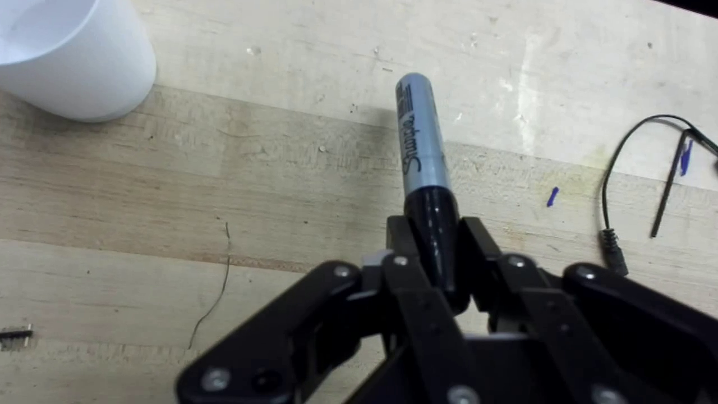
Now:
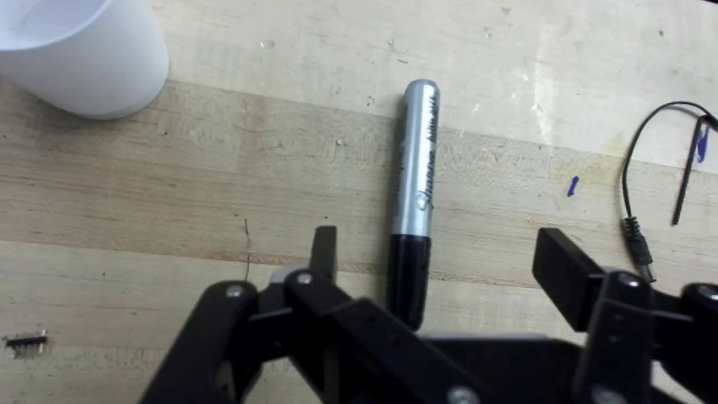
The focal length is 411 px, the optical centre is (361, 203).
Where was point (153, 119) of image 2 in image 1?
[139, 123]
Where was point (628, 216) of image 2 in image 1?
[606, 228]
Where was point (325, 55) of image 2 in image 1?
[310, 63]
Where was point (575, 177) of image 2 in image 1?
[555, 188]
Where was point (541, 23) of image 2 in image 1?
[528, 33]
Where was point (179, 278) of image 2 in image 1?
[161, 278]
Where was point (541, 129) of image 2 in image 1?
[523, 140]
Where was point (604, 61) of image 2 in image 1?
[590, 73]
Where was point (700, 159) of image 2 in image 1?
[682, 173]
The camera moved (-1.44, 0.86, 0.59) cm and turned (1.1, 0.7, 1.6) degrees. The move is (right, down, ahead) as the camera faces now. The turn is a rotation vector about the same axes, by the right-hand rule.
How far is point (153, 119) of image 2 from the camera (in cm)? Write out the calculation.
Match in image 1: (139, 123)
Lens distortion: small
Without the rotation = (139, 123) rotated by (-1.1, -0.7, -1.6) degrees = (131, 137)
Parallax in x = 131 − 153 = -22 px
Pixels from centre = 131 − 361 = -230 px
Depth = (focal length × move right − pixels from centre × move ahead) ÷ parallax = (411 × (-1.44) − (-230) × 0.59) ÷ (-22) = (-591.84 − (-135.7)) ÷ (-22) = -456.14 ÷ (-22) = 20.7 cm
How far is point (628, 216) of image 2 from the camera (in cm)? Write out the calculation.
Match in image 1: (606, 228)
Lens distortion: small
Without the rotation = (606, 228) rotated by (-1.1, -0.7, -1.6) degrees = (600, 229)
Parallax in x = 600 − 628 = -28 px
Pixels from centre = 600 − 361 = 239 px
Depth = (focal length × move right − pixels from centre × move ahead) ÷ parallax = (411 × (-1.44) − 239 × 0.59) ÷ (-28) = (-591.84 − 141.01) ÷ (-28) = -732.85 ÷ (-28) = 26.2 cm
